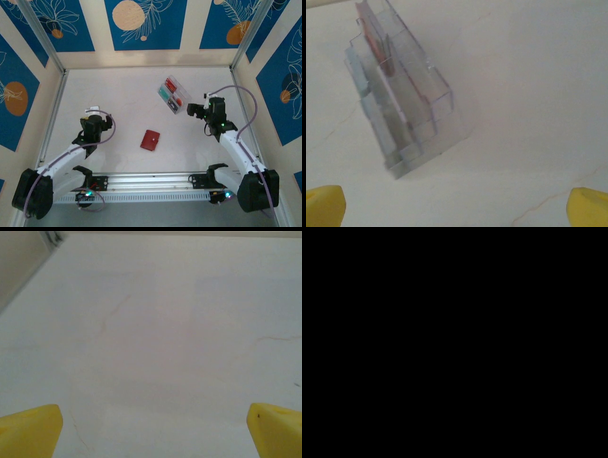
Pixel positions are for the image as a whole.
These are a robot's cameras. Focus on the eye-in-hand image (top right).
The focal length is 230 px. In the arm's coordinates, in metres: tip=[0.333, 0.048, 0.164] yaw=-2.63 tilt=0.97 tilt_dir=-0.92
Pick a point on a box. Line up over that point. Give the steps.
Box: at (399, 103)
Going straight down, the gripper lands at: (484, 221)
Error right in the picture ≈ -0.072 m
Error up in the picture ≈ 0.102 m
Picture right, in the arm's axes = (cos(yaw), sin(yaw)) = (cos(-2.63), sin(-2.63)) = (-0.872, -0.490)
Picture up, in the arm's axes = (-sin(yaw), cos(yaw)) = (0.490, -0.872)
Move = error right * picture right + error up * picture up = -0.072 * (-0.872, -0.490) + 0.102 * (0.490, -0.872) = (0.113, -0.054) m
Target = tip + move = (0.333, 0.048) + (0.113, -0.054) = (0.446, -0.006) m
Distance to move = sqrt(0.113^2 + (-0.054)^2) = 0.125 m
Lined up already (within 0.02 m)? 0.125 >= 0.02, so no
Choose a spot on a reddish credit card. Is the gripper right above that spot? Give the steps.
Reddish credit card: at (377, 44)
Going straight down, the gripper lands at: (484, 221)
Error right in the picture ≈ -0.106 m
Error up in the picture ≈ 0.181 m
Picture right, in the arm's axes = (cos(yaw), sin(yaw)) = (cos(-2.63), sin(-2.63)) = (-0.872, -0.490)
Picture up, in the arm's axes = (-sin(yaw), cos(yaw)) = (0.490, -0.872)
Move = error right * picture right + error up * picture up = -0.106 * (-0.872, -0.490) + 0.181 * (0.490, -0.872) = (0.181, -0.106) m
Target = tip + move = (0.333, 0.048) + (0.181, -0.106) = (0.514, -0.058) m
Distance to move = sqrt(0.181^2 + (-0.106)^2) = 0.210 m
Lined up (within 0.02 m)? 0.210 >= 0.02, so no
